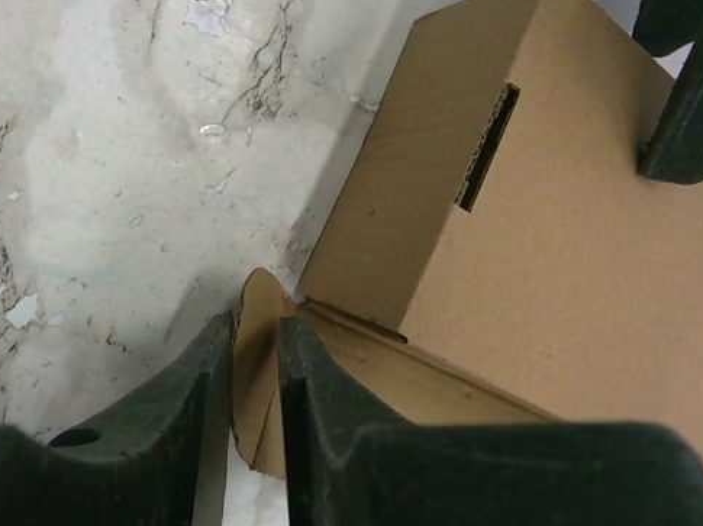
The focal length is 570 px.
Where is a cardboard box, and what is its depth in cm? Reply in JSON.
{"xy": [497, 234], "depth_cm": 12.9}
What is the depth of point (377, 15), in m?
0.17
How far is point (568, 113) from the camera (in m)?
0.13
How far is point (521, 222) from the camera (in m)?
0.13
